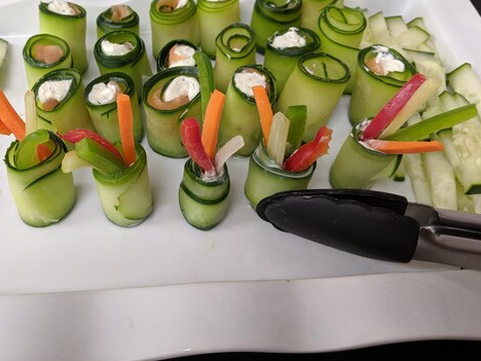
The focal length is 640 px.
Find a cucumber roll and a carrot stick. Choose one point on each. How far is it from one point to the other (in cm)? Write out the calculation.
Cucumber roll: at (39, 179), depth ≈ 35.0 cm
Carrot stick: at (405, 146), depth ≈ 33.7 cm
Gap in the image plane ≈ 19.6 cm
Depth gap = 35.0 − 33.7 = 1.3 cm
Straight-line distance = √(gap in the image plane² + depth gap²) = √(19.6² + 1.3²) = 19.6 cm
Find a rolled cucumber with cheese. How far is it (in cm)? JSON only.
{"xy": [171, 108], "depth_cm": 39.2}
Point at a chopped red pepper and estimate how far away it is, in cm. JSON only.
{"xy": [392, 107], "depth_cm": 33.3}
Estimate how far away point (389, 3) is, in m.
0.480
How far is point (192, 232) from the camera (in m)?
0.372
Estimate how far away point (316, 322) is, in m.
0.307
